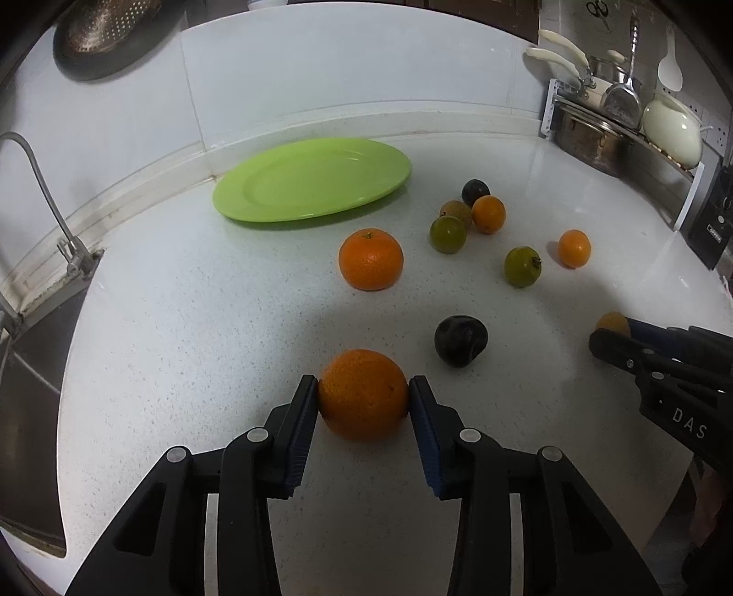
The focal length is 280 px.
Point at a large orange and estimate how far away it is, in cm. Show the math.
Location: (362, 390)
Opposite edges: (318, 395), (407, 395)
Size in the image = 407 - 318 = 89 px
Actual size ≈ 3.4 cm
Depth = focal length * actual size / size in the image = 280 * 3.4 / 89 = 10.7 cm
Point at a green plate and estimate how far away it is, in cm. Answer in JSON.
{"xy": [311, 179], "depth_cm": 28.4}
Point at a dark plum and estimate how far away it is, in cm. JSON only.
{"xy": [459, 342], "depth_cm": 13.0}
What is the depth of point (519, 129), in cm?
46.1
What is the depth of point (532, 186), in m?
0.289
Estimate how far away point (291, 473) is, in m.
0.066
